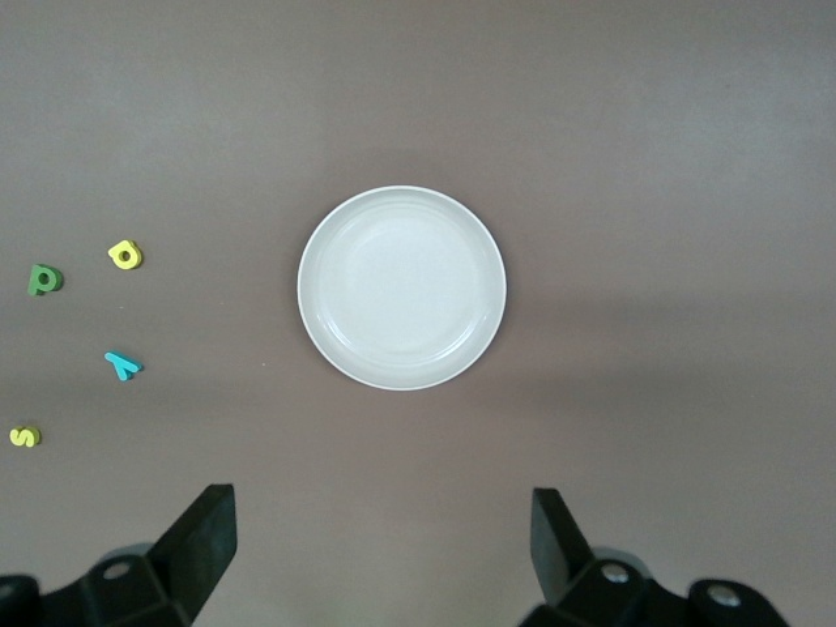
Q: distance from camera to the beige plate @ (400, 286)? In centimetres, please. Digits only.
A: 49.9
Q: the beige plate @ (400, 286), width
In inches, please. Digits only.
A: 7.8
